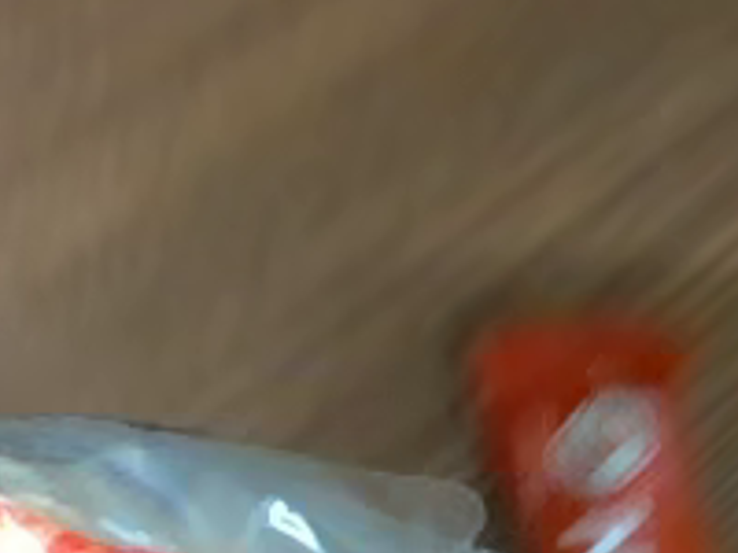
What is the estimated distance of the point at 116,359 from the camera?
196 millimetres

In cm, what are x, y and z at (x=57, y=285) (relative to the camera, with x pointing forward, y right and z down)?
(20.0, -5.1, 0.2)

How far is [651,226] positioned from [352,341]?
0.058 metres

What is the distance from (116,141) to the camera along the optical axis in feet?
0.690

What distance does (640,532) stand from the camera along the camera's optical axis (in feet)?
0.621

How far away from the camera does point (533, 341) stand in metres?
0.201

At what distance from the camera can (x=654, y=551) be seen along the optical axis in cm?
18.8

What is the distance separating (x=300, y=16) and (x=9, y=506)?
5.45 inches

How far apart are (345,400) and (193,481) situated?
94 mm

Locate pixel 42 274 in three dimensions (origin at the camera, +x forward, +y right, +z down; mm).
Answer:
(201, -54, 0)

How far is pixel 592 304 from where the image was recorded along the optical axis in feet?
0.677

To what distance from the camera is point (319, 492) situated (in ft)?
0.339

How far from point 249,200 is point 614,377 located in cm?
6.9

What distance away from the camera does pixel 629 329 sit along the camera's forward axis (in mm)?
205

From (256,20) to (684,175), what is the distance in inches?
3.27

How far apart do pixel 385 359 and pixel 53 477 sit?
0.101 m

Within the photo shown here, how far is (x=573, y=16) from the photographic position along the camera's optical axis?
227 mm

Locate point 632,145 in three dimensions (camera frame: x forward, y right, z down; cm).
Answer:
(21.8, 4.9, -2.4)
